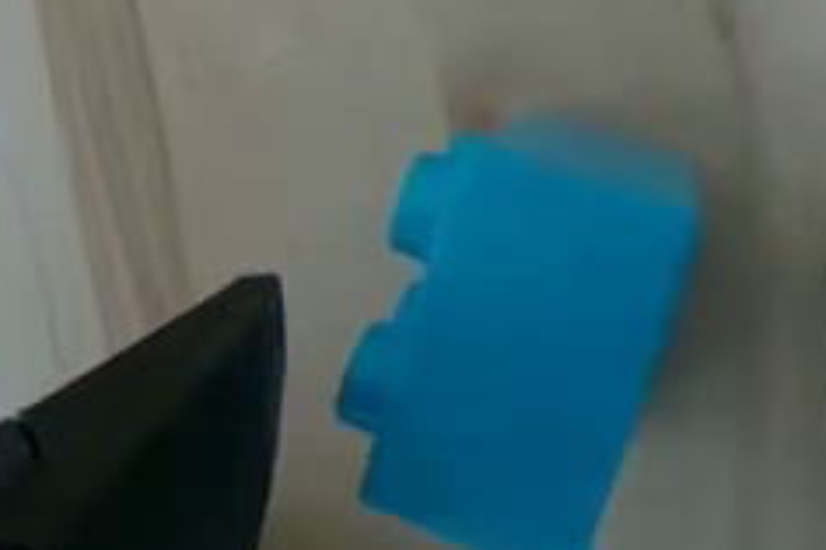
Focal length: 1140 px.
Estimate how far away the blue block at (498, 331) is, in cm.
9.2
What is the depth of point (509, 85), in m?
0.120
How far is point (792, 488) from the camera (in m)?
0.118
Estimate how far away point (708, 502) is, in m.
0.120
